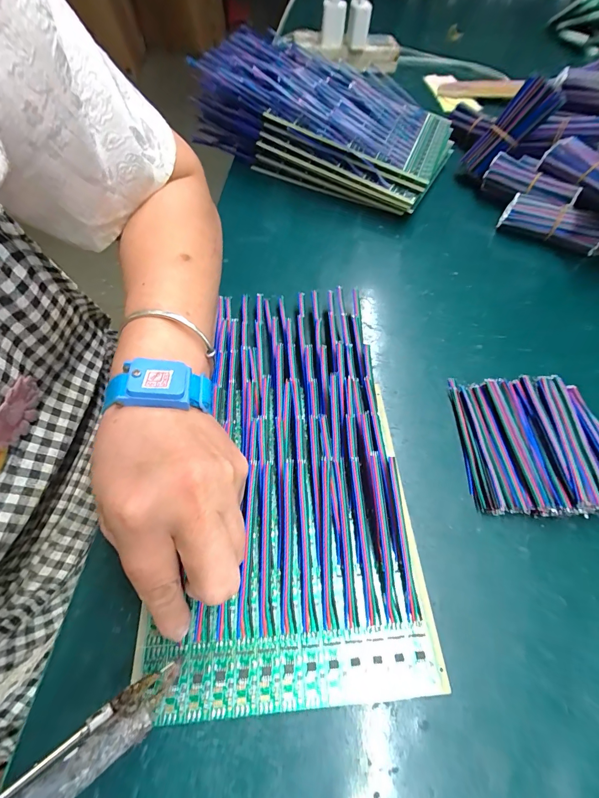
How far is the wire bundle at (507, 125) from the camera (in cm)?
42.8
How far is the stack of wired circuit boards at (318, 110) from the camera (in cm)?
42.7
